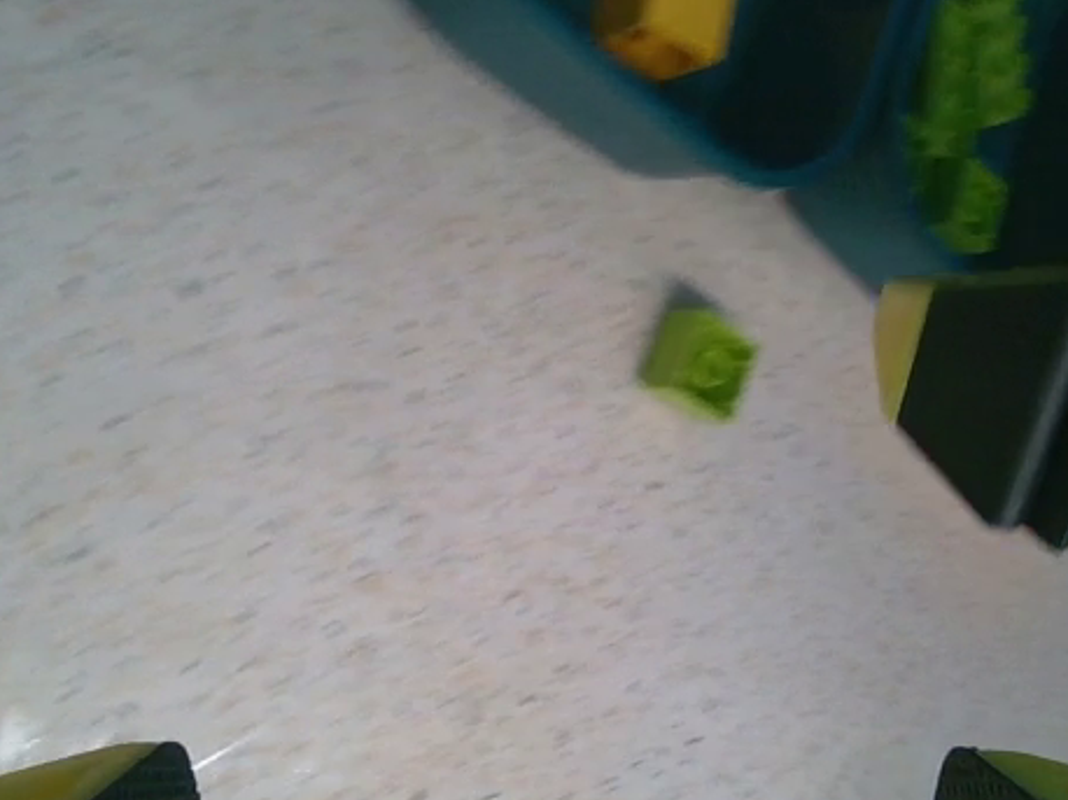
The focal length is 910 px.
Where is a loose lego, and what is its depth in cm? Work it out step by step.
Position in the image: (698, 358)
Endpoints: (682, 407), (719, 314)
Apparent size = √((719 − 682)² + (407 − 314)²) = 100 px
Physical size ≈ 3.6 cm
Depth = focal length × physical size / apparent size = 910 × 3.6 / 100 = 32.8 cm
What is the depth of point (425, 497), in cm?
28.8
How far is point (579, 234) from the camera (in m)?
0.310
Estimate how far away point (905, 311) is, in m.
0.213
